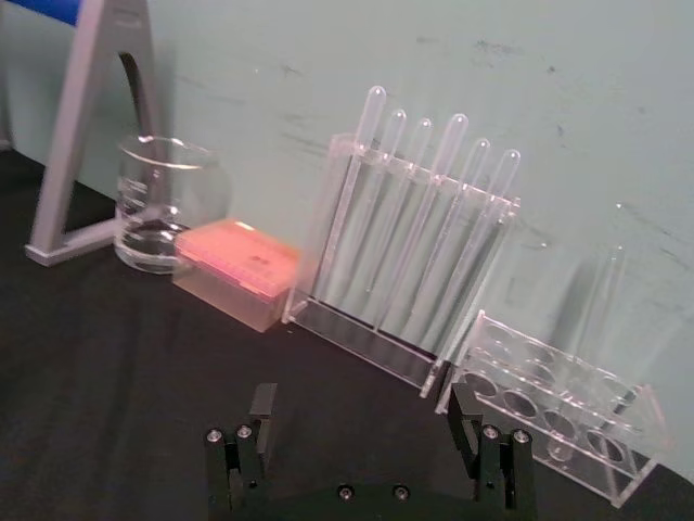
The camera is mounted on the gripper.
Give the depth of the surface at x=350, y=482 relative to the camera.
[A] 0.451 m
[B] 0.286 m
[B] 0.286 m
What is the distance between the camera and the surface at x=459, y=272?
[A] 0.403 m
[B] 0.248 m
[A] 0.403 m
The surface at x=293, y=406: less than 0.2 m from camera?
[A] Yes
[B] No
[B] No
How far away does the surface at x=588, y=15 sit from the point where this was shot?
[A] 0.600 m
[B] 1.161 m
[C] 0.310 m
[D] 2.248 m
[C] 0.310 m
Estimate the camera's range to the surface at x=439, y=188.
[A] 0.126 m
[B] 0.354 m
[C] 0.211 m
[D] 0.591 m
[B] 0.354 m
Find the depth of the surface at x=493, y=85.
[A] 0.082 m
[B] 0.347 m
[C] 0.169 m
[B] 0.347 m
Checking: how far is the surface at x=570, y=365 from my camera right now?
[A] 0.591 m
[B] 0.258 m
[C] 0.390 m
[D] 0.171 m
[C] 0.390 m
